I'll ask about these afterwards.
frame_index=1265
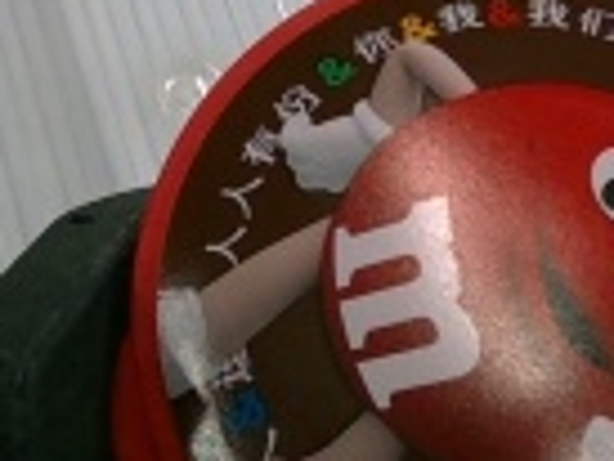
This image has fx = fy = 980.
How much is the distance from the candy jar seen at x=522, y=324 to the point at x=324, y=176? 20 millimeters
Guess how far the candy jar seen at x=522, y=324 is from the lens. 77 millimeters
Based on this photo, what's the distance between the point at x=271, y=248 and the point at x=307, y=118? 12 millimeters
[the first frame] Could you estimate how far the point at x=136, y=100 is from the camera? 217 millimeters
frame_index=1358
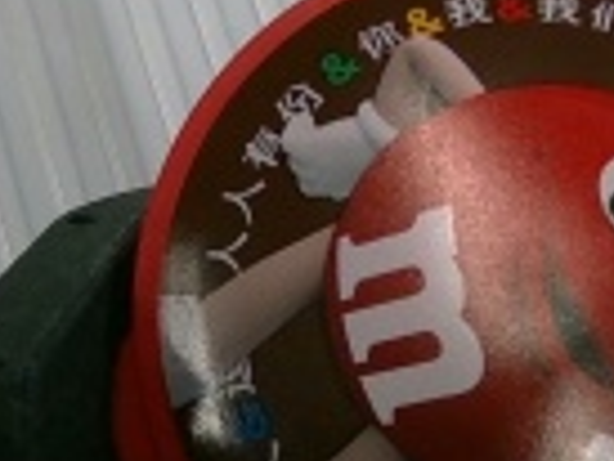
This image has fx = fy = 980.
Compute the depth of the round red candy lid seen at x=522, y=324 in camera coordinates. 70 millimeters
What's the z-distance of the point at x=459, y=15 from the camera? 72 millimeters
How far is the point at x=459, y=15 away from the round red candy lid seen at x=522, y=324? 24 millimeters
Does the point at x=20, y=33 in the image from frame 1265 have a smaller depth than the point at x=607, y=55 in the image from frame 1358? no
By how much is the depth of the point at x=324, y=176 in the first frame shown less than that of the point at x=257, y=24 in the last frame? 84 millimeters
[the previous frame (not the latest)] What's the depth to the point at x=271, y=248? 81 millimeters
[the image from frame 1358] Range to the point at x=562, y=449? 70 millimeters
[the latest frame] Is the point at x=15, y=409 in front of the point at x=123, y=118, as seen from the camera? yes
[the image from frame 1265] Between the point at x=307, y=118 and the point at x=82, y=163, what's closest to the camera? the point at x=307, y=118
